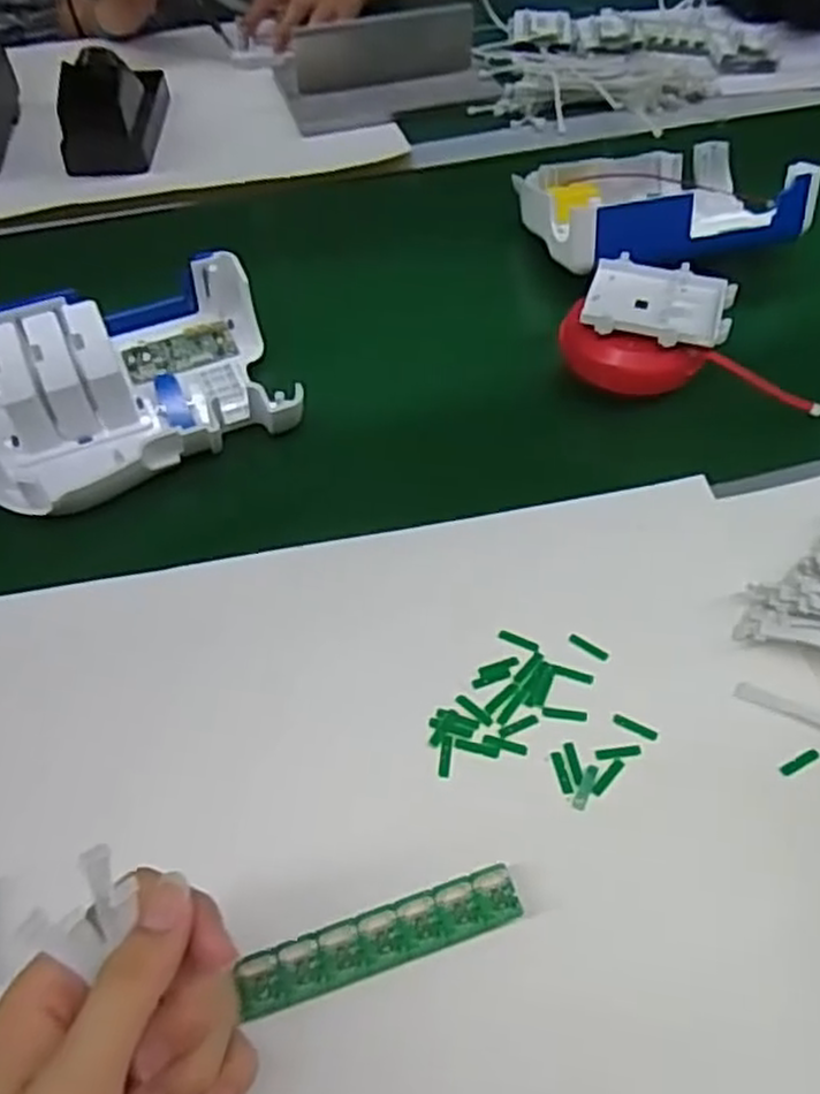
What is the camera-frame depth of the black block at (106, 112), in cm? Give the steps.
Edges: (104, 47), (104, 176)
Real span parallel to the image plane ≈ 11.3 cm
Span in pixels = 176 − 47 = 129 px
Focal length ≈ 830 px
Depth = focal length × real span / span in pixels = 830 × 11.3 / 129 = 72.7 cm
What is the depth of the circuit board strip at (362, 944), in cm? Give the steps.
Edges: (238, 993), (515, 888)
Real span parallel to the image plane ≈ 11.5 cm
Span in pixels = √((515 − 238)² + (993 − 888)²) = 296 px
Depth = focal length × real span / span in pixels = 830 × 11.5 / 296 = 32.2 cm
